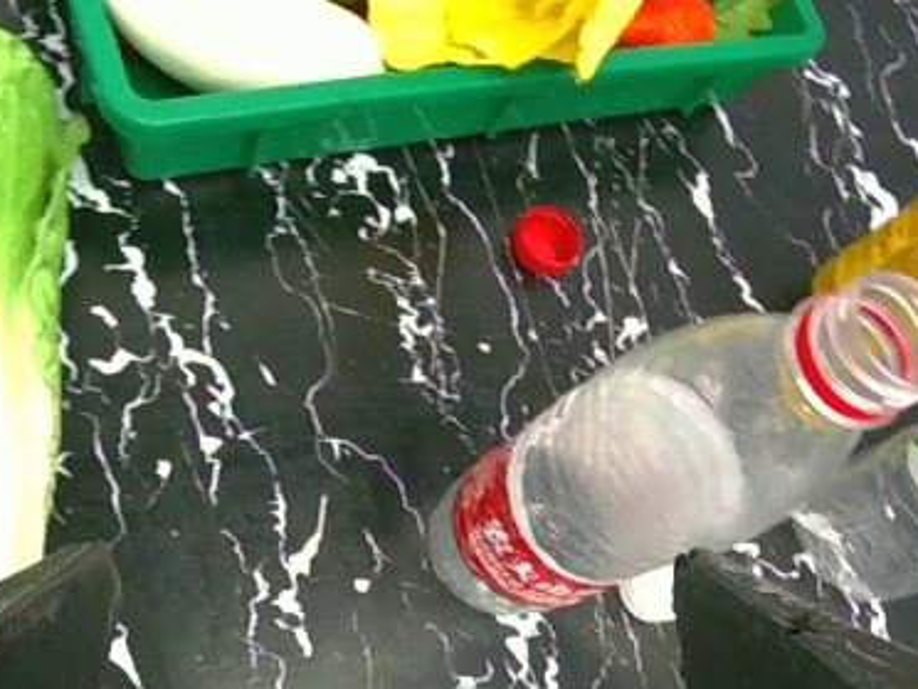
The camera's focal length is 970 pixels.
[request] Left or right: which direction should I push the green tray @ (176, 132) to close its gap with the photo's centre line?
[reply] right
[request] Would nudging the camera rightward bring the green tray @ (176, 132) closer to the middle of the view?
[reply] no
